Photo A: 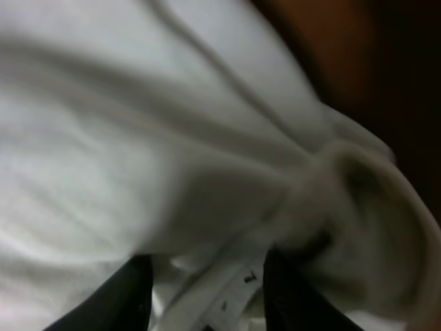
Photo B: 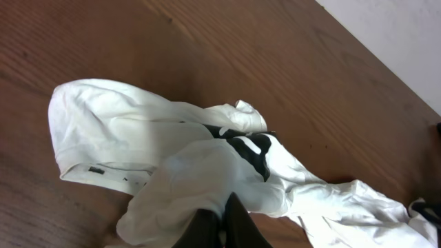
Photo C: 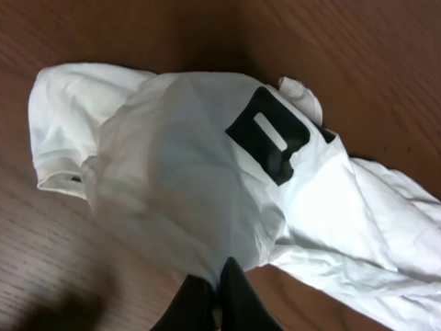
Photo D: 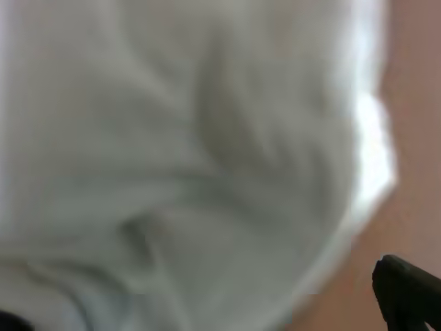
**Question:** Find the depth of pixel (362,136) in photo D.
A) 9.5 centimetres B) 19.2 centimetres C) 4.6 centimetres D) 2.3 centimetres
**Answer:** B) 19.2 centimetres

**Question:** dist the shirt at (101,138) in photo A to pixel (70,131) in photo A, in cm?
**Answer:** 1.1 centimetres

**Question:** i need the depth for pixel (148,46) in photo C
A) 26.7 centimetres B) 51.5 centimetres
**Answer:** A) 26.7 centimetres

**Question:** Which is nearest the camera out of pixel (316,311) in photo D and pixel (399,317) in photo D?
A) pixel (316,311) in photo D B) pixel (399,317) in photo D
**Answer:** B) pixel (399,317) in photo D

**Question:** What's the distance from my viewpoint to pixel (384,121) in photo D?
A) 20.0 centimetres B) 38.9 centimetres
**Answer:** A) 20.0 centimetres

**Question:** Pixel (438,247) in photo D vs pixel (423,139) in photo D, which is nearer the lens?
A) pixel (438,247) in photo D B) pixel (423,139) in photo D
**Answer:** B) pixel (423,139) in photo D

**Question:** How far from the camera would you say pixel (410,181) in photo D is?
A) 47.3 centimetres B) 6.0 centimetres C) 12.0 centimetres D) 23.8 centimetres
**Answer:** D) 23.8 centimetres

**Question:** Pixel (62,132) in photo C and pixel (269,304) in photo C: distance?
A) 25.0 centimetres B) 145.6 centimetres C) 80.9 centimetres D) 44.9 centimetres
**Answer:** A) 25.0 centimetres

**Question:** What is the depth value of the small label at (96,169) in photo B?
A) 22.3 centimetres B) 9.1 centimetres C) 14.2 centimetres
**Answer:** A) 22.3 centimetres

